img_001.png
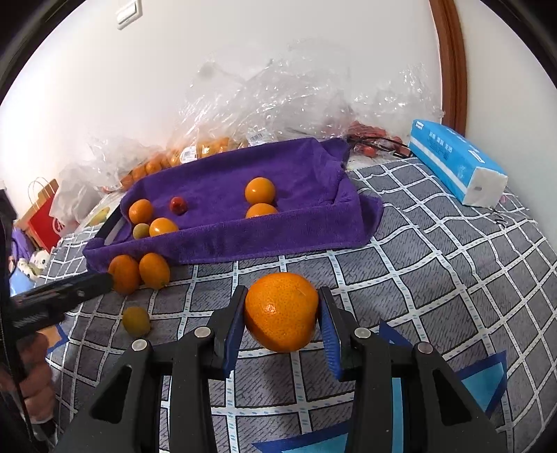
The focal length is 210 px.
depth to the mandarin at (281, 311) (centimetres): 9.4
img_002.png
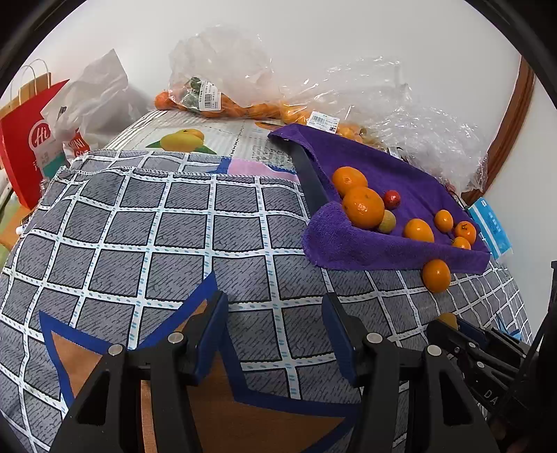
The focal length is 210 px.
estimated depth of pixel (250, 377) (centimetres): 9.4
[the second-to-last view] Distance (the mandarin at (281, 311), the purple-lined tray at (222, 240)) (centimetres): 10.4
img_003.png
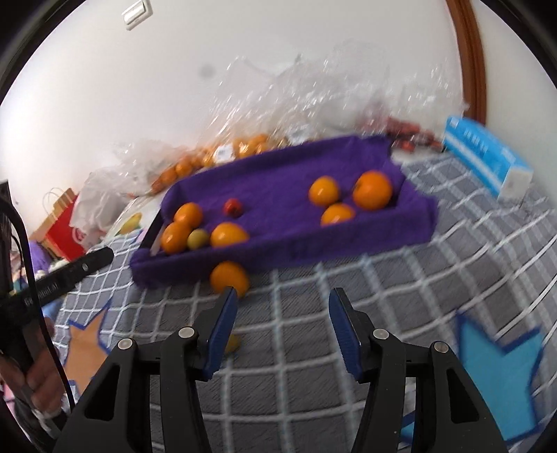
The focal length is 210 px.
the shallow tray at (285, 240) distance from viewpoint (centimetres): 18.2
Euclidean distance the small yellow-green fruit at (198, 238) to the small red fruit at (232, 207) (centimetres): 5.8
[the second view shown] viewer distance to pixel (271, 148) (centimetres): 27.1
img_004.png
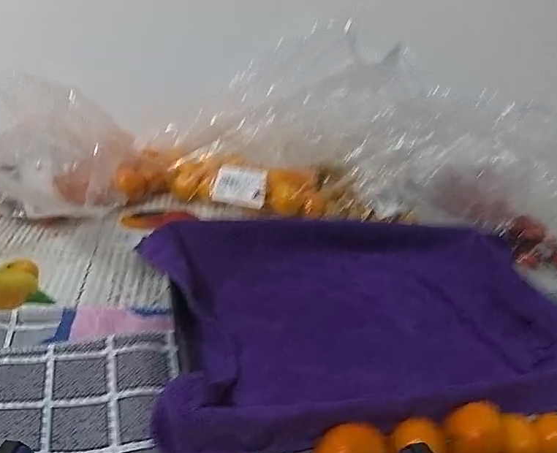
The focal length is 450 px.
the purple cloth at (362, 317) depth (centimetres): 35.0
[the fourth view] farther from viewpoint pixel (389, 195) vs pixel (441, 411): pixel (389, 195)
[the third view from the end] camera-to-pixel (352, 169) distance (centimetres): 21.2
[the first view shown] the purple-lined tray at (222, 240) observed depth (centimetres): 18.0
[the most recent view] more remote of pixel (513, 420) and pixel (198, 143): pixel (198, 143)
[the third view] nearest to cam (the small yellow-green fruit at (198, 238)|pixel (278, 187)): small yellow-green fruit at (198, 238)
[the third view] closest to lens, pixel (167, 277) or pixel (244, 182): pixel (167, 277)
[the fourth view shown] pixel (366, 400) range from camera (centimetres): 23.3
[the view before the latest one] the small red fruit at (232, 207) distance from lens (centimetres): 26.3
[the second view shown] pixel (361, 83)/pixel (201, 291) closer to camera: pixel (201, 291)
